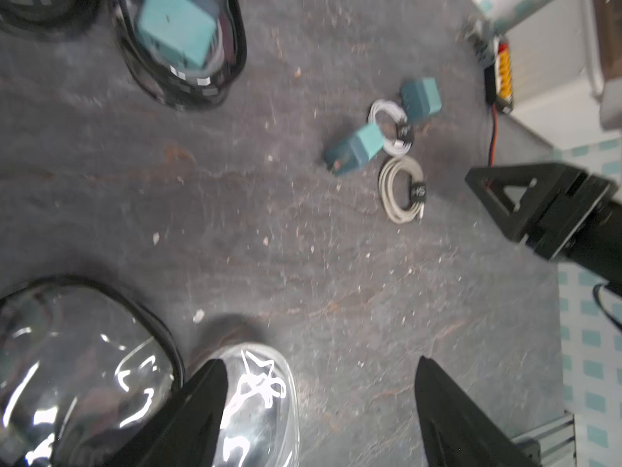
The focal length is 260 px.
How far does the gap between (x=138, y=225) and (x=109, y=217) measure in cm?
1.6

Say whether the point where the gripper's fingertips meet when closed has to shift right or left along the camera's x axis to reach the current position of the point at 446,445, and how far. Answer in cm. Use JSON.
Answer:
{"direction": "right", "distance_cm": 3.7}

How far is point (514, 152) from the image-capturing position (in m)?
0.511

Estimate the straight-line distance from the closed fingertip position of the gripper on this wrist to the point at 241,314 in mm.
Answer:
127

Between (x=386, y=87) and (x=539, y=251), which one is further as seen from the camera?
(x=386, y=87)

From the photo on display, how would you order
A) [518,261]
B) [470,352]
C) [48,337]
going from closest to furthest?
[48,337] < [470,352] < [518,261]

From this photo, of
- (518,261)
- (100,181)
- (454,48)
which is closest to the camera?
(100,181)

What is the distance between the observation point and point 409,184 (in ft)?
1.089

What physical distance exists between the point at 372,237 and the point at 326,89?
6.13 inches

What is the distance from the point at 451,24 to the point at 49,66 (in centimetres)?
51.7

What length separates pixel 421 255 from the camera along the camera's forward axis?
1.092ft

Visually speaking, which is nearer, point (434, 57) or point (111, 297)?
point (111, 297)

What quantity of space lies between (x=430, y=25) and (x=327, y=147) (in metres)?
0.294

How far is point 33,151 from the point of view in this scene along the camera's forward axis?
0.153 meters

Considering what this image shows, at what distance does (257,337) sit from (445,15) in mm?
520

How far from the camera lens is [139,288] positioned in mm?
176

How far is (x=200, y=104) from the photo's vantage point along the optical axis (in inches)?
7.62

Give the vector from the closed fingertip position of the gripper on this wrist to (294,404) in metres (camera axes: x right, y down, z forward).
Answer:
(-0.016, 0.082, 0.120)

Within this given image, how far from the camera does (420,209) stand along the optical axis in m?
0.332

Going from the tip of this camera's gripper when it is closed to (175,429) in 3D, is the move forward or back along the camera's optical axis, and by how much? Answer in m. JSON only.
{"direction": "back", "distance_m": 0.028}

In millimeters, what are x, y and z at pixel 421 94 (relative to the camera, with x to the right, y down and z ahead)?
(138, -162, 316)

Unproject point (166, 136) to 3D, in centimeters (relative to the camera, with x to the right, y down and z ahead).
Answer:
(-10.4, -6.6, 18.9)

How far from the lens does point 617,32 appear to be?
371 millimetres

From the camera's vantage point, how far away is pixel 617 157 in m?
0.579

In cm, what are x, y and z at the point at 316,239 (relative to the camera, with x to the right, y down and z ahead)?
(0.6, 0.5, 25.1)

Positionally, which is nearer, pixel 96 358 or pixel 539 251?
pixel 96 358

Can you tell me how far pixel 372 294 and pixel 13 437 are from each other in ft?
0.864
